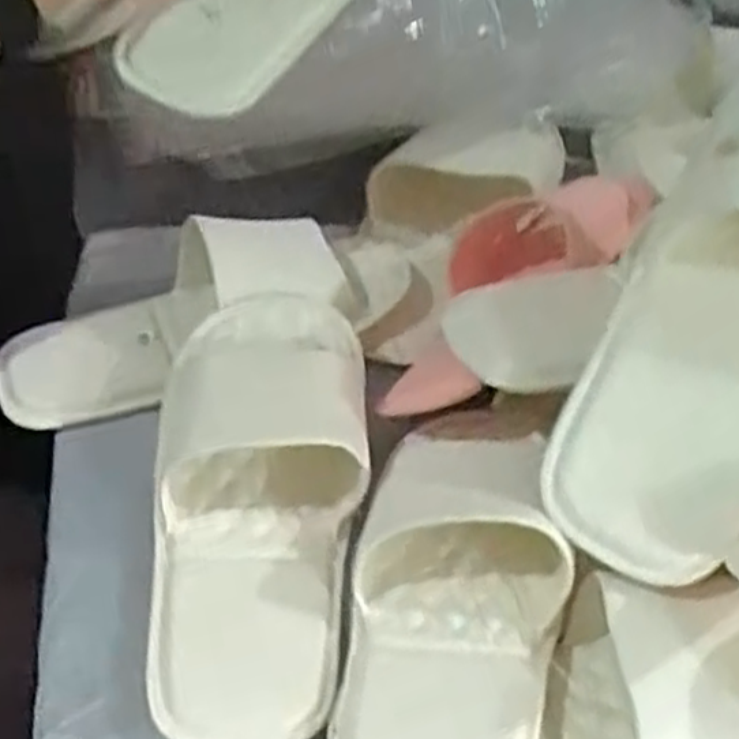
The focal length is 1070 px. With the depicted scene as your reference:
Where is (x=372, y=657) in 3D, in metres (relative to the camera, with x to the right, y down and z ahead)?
(0.001, 0.123, 0.450)

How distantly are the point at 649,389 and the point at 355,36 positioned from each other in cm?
34.1

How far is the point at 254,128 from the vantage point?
0.74m

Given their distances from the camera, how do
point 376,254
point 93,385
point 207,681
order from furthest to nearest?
point 376,254 > point 93,385 > point 207,681

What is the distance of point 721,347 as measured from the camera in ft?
1.64

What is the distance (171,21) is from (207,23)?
26 mm

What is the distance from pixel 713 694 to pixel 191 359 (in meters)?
0.30

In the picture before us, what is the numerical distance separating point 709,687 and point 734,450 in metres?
0.10

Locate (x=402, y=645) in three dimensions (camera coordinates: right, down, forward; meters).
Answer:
(0.014, 0.118, 0.452)

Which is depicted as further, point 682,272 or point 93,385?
point 93,385

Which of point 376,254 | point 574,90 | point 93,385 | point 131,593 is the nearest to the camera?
point 131,593

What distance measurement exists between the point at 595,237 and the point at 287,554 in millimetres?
239

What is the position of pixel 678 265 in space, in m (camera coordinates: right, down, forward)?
(0.137, -0.047, 0.469)

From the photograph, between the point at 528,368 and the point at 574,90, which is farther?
the point at 574,90

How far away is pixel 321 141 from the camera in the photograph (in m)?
0.75

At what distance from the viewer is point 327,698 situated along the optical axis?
0.45m

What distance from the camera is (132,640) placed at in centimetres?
48.0

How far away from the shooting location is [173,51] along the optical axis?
2.269ft

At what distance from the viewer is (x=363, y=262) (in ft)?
2.14

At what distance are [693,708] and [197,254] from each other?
1.276 ft

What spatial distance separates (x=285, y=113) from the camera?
0.73m

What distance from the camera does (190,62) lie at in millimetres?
709
